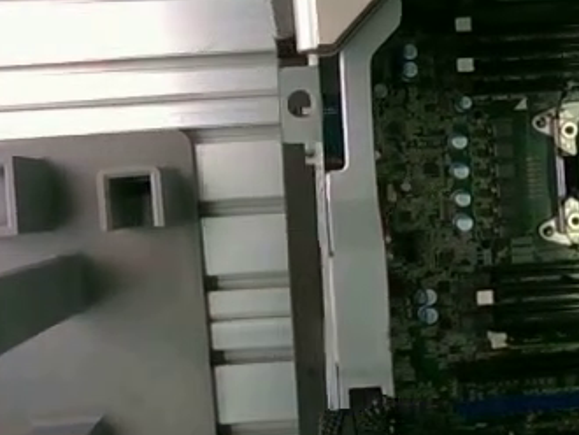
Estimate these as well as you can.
Q: Along the viewing direction, how far away is the surface at (292,100)? A rough figure will do. Reply in plain English.
A: The surface at (292,100) sits 22 cm from the camera.
Q: How far is the surface at (437,406) away from the surface at (369,299)? A rough figure will do. Reply in plain English.
A: A string stretched from the surface at (437,406) to the surface at (369,299) would measure 18 cm.
Q: What distance is there between the surface at (292,100) and the surface at (181,13)? A rough figure will do. Reply in plain English.
A: The real-world distance between the surface at (292,100) and the surface at (181,13) is approximately 18 cm.
Q: Give the depth of the surface at (527,367) relative to the camera. A rough figure will do. Reply in plain English.
A: In camera coordinates, the surface at (527,367) has a depth of 36 cm.
